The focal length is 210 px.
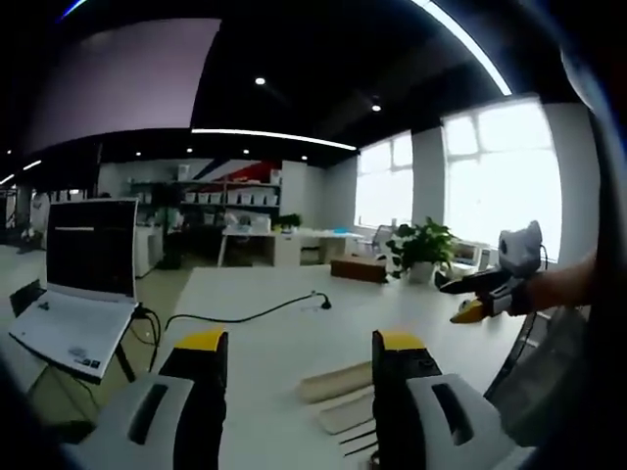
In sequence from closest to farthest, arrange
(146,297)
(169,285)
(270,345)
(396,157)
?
1. (270,345)
2. (146,297)
3. (169,285)
4. (396,157)

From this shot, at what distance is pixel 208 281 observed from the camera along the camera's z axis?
907 millimetres

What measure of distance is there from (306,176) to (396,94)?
3966mm

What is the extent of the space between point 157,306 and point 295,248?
226.1 cm

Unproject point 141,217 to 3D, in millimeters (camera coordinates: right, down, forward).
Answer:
(-3864, -477, 3582)

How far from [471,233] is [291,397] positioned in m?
3.016

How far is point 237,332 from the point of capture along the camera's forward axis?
1.707 feet

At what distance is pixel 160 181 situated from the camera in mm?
4815

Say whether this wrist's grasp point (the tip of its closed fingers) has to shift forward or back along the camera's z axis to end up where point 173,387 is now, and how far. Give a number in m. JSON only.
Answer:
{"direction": "back", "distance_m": 0.076}

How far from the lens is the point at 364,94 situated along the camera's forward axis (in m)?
2.707

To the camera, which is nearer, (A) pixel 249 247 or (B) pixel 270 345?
(B) pixel 270 345

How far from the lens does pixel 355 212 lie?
509.8 centimetres

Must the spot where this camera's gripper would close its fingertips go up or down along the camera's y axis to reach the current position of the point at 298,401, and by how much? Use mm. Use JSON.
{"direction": "down", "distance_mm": 250}

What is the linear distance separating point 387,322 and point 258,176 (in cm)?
582.3

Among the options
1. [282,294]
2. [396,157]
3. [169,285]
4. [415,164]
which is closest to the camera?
[282,294]

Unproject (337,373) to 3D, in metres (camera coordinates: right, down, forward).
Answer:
(0.057, 0.281, 0.365)

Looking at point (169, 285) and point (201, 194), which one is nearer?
point (169, 285)

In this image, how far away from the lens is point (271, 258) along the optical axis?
11.362ft

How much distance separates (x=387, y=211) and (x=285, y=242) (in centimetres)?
222.2

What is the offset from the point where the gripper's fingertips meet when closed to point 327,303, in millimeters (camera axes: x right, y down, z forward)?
(66, 186, 612)

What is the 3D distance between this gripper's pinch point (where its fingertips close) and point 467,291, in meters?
0.305

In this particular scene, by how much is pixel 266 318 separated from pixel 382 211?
4053 mm

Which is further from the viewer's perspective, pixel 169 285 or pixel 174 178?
pixel 174 178

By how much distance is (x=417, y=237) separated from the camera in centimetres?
107.3

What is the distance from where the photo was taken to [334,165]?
6.009m

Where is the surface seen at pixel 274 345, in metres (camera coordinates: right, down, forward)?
(-0.092, 0.275, 0.481)

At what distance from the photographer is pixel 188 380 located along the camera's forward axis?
0.056 metres
